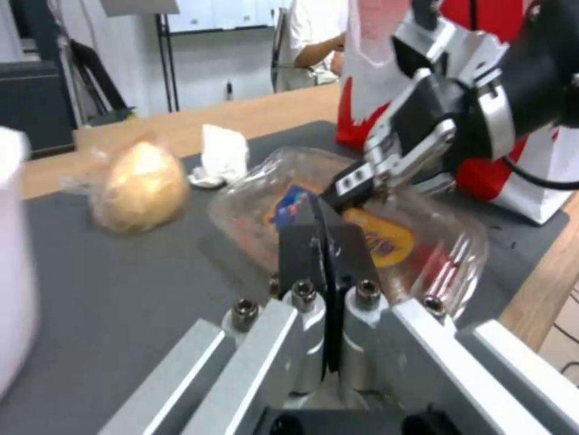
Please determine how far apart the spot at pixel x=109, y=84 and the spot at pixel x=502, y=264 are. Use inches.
86 inches
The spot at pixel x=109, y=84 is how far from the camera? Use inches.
73 inches
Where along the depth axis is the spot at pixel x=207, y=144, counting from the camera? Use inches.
14 inches
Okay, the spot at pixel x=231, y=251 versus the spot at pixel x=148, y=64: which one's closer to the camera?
the spot at pixel x=231, y=251
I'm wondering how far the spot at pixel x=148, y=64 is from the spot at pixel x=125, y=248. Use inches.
106 inches
